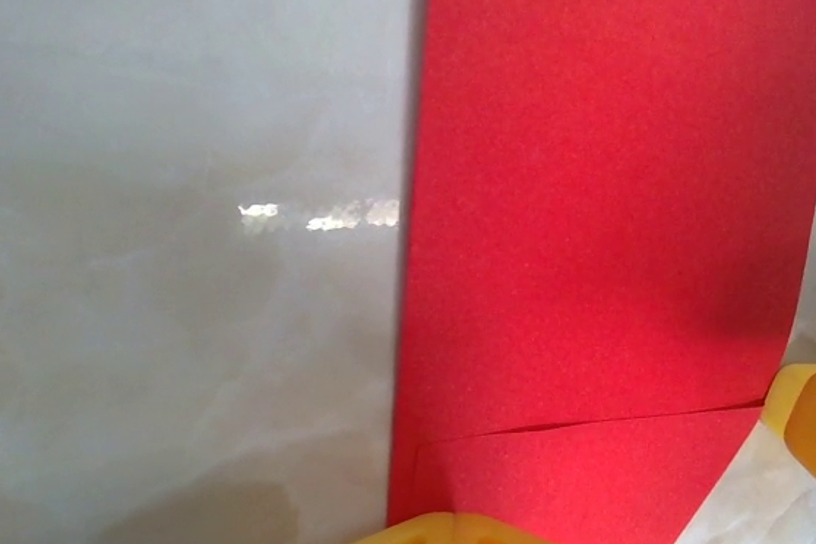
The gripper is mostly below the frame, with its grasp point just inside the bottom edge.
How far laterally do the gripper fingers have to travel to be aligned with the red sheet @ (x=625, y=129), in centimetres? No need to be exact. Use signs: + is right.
+3
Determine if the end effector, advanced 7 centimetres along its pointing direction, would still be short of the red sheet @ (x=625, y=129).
No
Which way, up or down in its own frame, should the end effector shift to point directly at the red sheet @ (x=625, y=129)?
up
